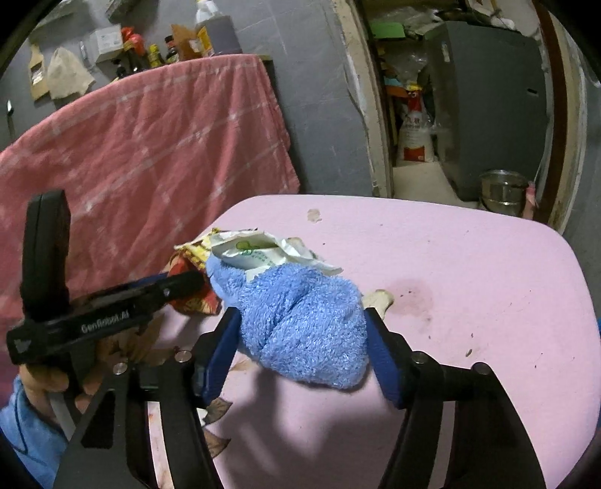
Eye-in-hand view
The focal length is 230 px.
- The surface at (214,394) from the surface at (461,321), distance? No need to be exact.
- 6 in
- How far back from the lens is the surface at (358,360)? No need to be exact.
- 4 in
- What depth would a depth sensor at the camera report for the surface at (232,112)? No need to be exact.
- 15 in
- Estimate the true distance between the surface at (406,117) and the surface at (465,213). No need to be exact.
- 54 in
- In this picture, how far from the camera is the surface at (214,394)? No need to be exact.
- 3 in
- camera to the surface at (406,117) distance pls
No need to be exact.
- 46 in
- From this vantage point, how far off is the surface at (465,213)? No need to be exact.
- 7 in
